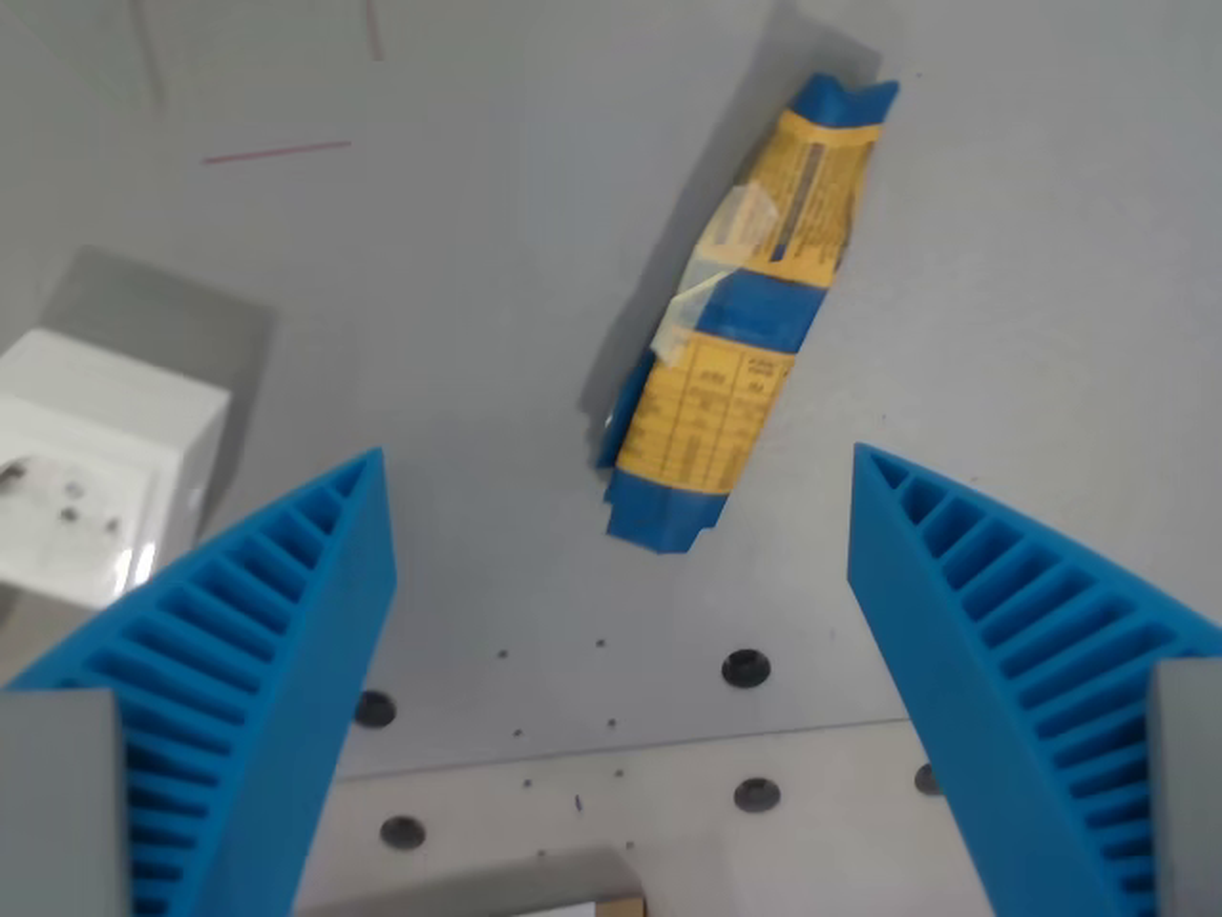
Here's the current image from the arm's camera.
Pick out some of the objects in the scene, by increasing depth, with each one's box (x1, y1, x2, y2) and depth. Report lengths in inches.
1. white box: [0, 329, 229, 609]; 13.2 in
2. blue and yellow packet: [598, 75, 899, 552]; 13.9 in

